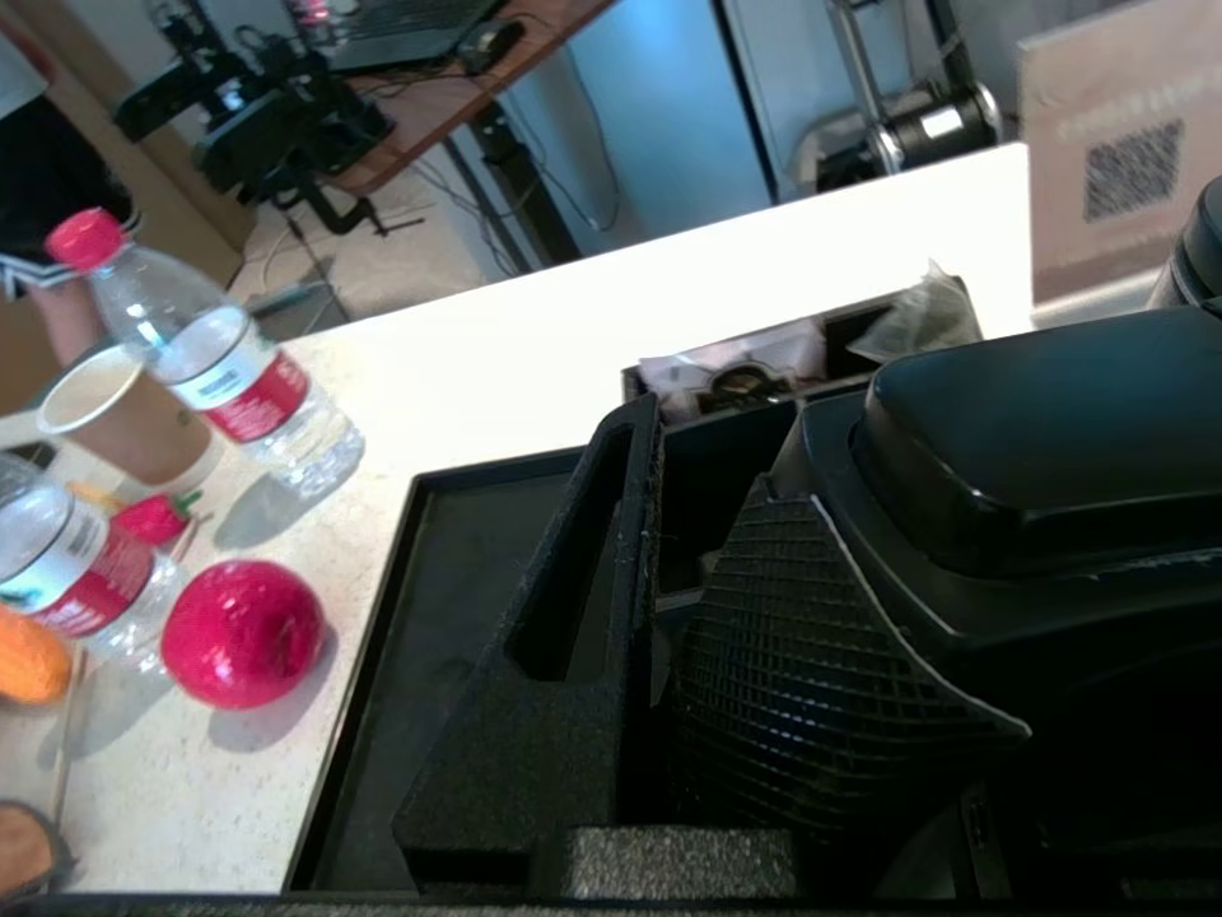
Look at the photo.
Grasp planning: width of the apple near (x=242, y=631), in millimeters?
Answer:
About 78 mm
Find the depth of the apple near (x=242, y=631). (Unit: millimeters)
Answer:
About 426 mm
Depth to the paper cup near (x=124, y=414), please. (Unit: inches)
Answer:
About 22.2 in
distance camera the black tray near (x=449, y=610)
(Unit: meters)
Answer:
About 0.468 m
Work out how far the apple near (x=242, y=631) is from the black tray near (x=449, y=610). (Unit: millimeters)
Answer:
About 104 mm
